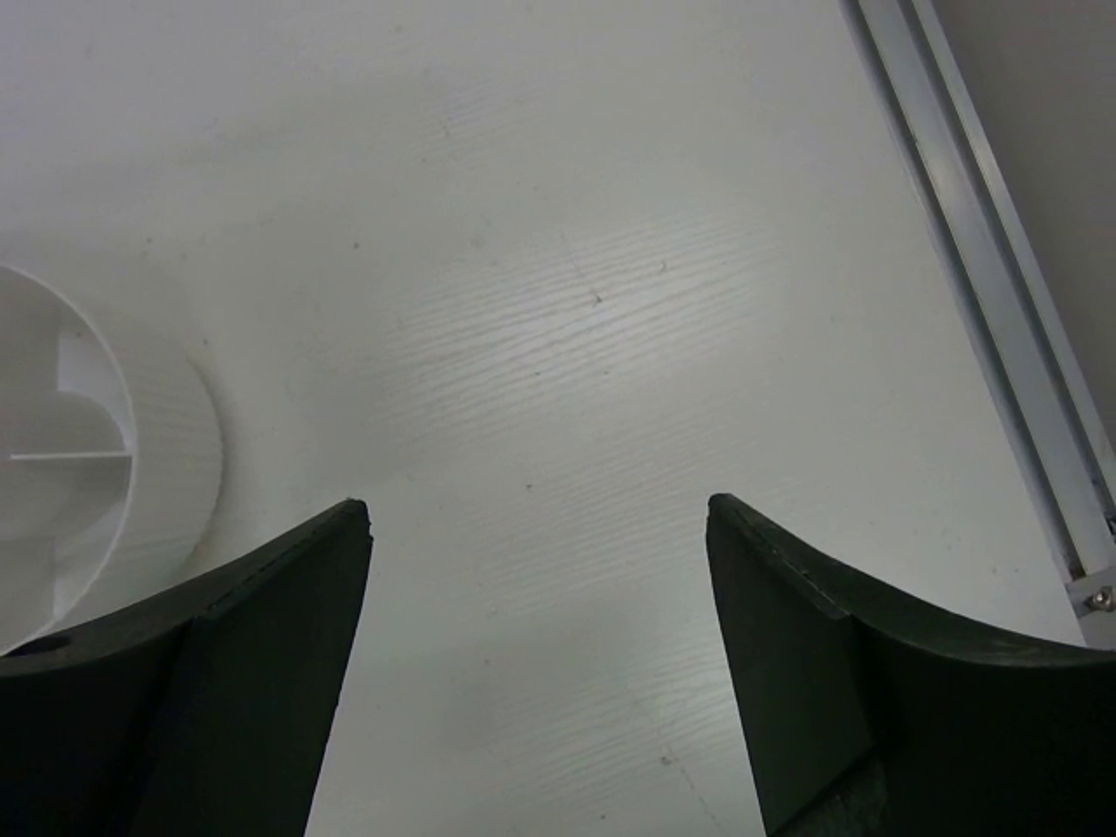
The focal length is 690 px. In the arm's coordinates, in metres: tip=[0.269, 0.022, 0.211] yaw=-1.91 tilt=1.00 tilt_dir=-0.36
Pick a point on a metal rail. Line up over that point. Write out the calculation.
Metal rail: pixel (994, 279)
Spot straight below the gripper: (541, 513)
Error right in the image ~ 0.243 m
Error up in the image ~ 0.120 m
Image right, in the arm's axes = (cos(yaw), sin(yaw)) = (cos(-1.91), sin(-1.91)) = (-0.333, -0.943)
Image up, in the arm's axes = (-sin(yaw), cos(yaw)) = (0.943, -0.333)
Move = error right * image right + error up * image up = 0.243 * (-0.333, -0.943) + 0.120 * (0.943, -0.333) = (0.032, -0.269) m
New position = tip + move = (0.269, 0.022) + (0.032, -0.269) = (0.301, -0.247) m
Distance to move = sqrt(0.032**2 + (-0.269)**2) = 0.271 m
Already lined up (within 0.02 m)? 0.271 >= 0.02, so no
